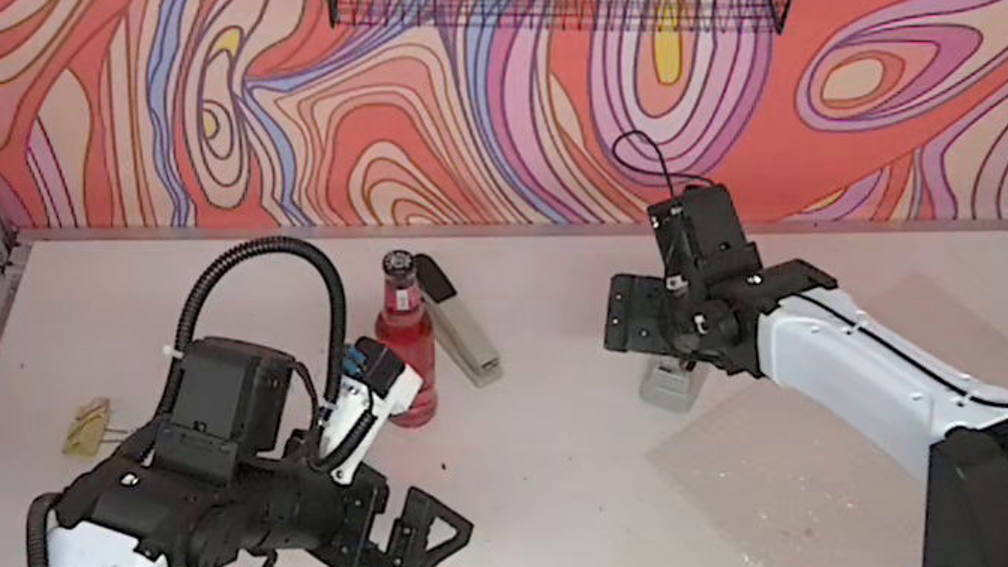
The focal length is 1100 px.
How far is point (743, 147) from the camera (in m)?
1.187
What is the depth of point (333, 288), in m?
0.670
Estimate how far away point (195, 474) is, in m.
0.629
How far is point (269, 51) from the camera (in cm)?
109.1
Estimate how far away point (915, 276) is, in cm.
119.5
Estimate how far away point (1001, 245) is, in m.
1.246
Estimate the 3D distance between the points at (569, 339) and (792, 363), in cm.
42.5
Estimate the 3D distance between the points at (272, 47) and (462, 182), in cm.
25.6
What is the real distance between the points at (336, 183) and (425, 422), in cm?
31.0
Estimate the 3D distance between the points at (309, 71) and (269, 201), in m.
0.182
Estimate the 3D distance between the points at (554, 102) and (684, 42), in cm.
14.6
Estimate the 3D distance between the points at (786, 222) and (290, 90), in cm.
57.7
